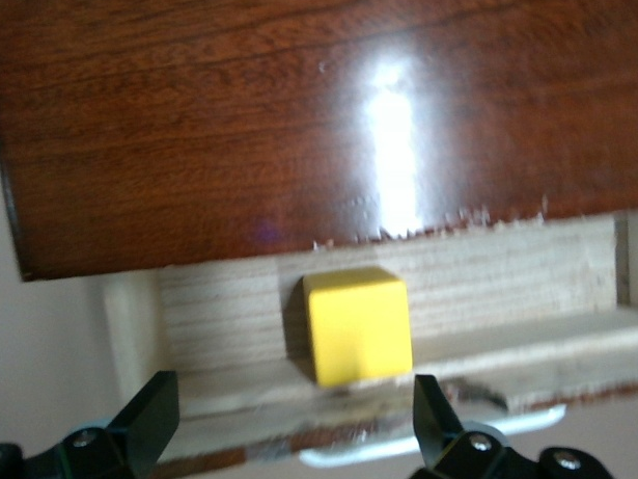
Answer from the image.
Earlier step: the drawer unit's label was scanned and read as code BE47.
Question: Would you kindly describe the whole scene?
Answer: A glossy, reddish-brown wooden surface fills the upper part of the view, with a bright reflection on it. Below it is an open, pale wooden drawer with a yellow block inside and a worn front edge. Two black gripper fingers reach in from the bottom of the view.

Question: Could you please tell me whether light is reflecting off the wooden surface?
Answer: Yes, it is.

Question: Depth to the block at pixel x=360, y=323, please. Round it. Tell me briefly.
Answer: 20 cm from the camera.

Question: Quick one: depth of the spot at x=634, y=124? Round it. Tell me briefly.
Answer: It's 17 cm away.

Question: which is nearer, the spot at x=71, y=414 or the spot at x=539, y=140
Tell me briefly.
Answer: Looks like the spot at x=539, y=140.

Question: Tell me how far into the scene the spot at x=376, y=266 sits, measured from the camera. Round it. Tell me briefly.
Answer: Somewhere near 24 cm.

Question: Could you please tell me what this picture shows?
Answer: A robot gripper's wrist camera looks down at a yellow block in an open wooden drawer beneath a glossy brown wooden surface.

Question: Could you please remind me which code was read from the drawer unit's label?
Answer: The code read from the label was BE47.

